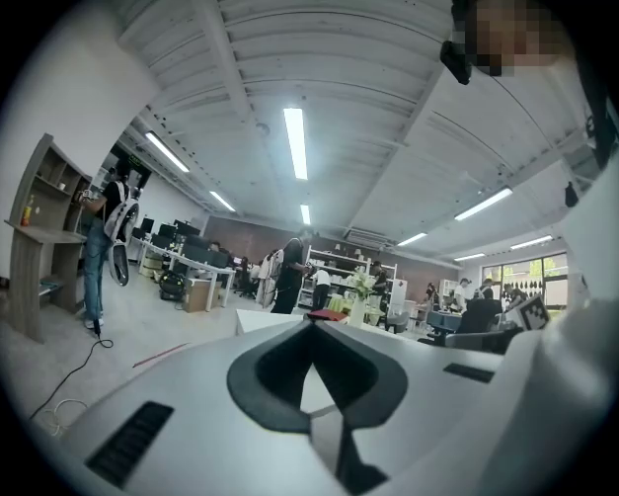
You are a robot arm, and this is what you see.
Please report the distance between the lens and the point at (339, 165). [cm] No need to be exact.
approx. 233 centimeters
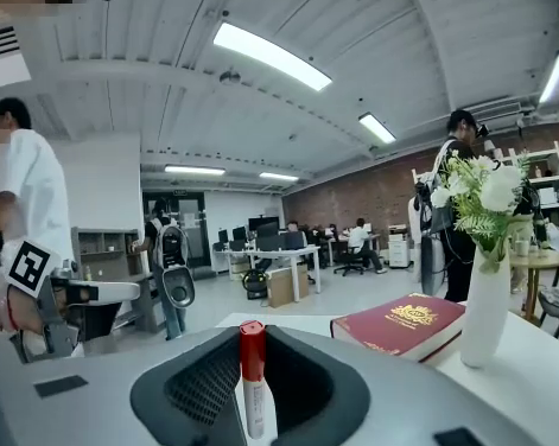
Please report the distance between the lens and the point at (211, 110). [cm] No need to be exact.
approx. 225 centimeters
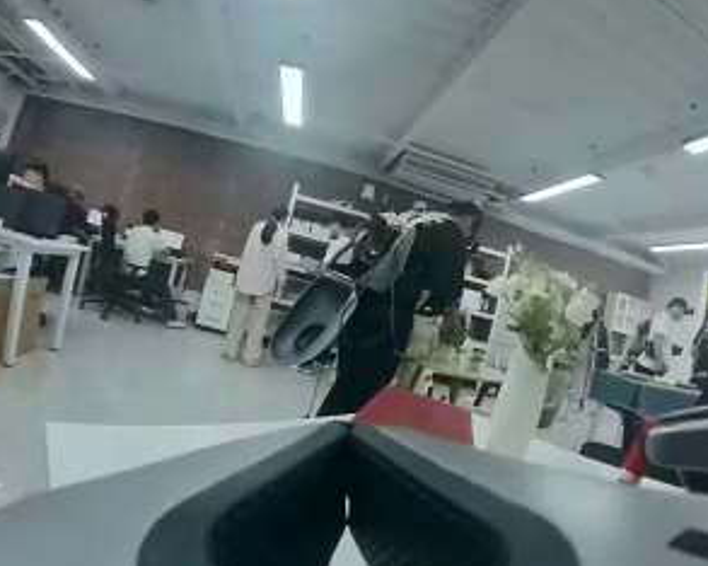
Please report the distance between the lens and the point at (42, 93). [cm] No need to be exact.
approx. 369 centimeters
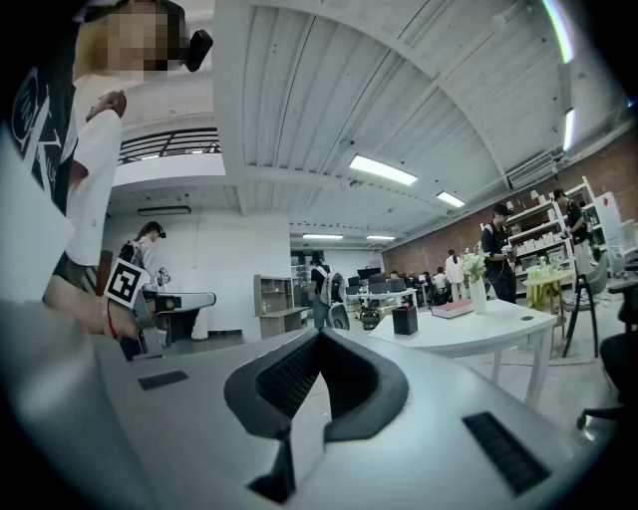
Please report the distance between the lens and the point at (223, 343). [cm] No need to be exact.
approx. 206 centimeters
